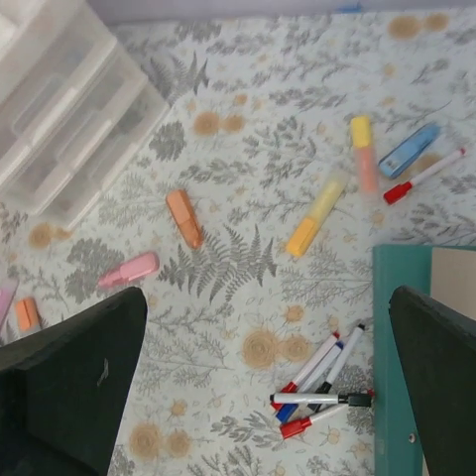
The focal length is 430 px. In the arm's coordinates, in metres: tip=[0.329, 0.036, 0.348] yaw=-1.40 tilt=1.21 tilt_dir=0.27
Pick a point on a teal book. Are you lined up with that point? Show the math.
Teal book: at (401, 263)
Where the gripper would land if lowered vertically: (350, 356)
Error right in the image ≈ 0.061 m
Error up in the image ≈ 0.095 m
Image right, in the arm's axes = (cos(yaw), sin(yaw)) = (cos(-1.40), sin(-1.40)) = (0.170, -0.985)
Image up, in the arm's axes = (-sin(yaw), cos(yaw)) = (0.985, 0.170)
Move = error right × image right + error up × image up = 0.061 × (0.170, -0.985) + 0.095 × (0.985, 0.170) = (0.104, -0.044) m
Target = tip + move = (0.329, 0.036) + (0.104, -0.044) = (0.433, -0.008) m
Length of the move = √(0.104² + (-0.044)²) = 0.113 m
Lined up (within 0.02 m)? 0.113 ≥ 0.02, so no
